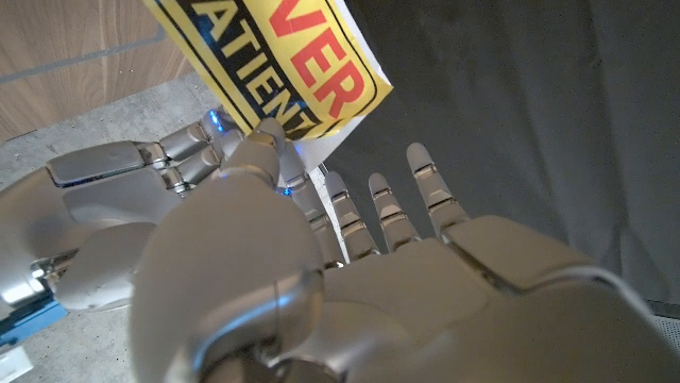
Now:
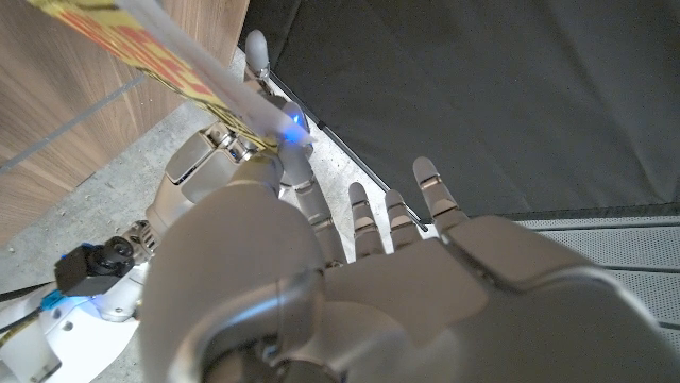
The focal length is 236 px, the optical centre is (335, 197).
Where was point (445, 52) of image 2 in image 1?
[437, 114]
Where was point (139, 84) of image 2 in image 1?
[125, 52]
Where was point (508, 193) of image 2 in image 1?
hidden
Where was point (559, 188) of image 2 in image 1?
hidden
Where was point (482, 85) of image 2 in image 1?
[462, 152]
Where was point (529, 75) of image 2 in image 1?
[502, 155]
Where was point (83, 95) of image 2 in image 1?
[54, 47]
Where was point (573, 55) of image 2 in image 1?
[538, 150]
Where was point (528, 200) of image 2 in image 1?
hidden
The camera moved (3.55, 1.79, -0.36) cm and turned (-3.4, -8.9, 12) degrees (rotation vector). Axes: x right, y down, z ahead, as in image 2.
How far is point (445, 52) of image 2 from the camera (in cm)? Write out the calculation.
Match in image 1: (437, 114)
Lens distortion: small, but non-square pixels can throw off triangulation
Depth by eye ≈ 45.3 cm
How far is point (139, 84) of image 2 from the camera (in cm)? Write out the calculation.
Match in image 1: (125, 52)
Lens distortion: small, but non-square pixels can throw off triangulation
Depth by eye ≈ 45.1 cm
